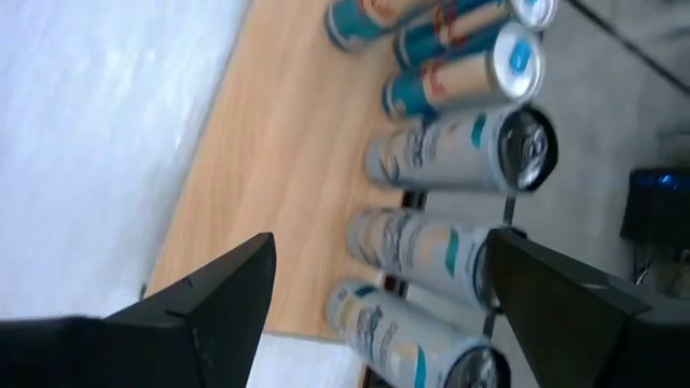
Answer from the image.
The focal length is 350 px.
The spot occupied by the silver-and-blue can located at <360, 21> is where the silver-topped can located at <482, 77> needs to end up; what move in the camera's left/right, up/down and forward/back directions gets it there? left 8.3 cm, then up 5.6 cm, then forward 3.4 cm
Considering only the image's vertical axis, to reach the silver-and-blue can located at <360, 21>, which way does the silver can located at <485, 151> need to move? up
Does the gripper move away from the silver can located at <485, 151> when it travels right? no
Quick check: if the gripper pushes 20 cm straight ahead, do the fingertips go beyond the silver can located at <485, 151>? yes
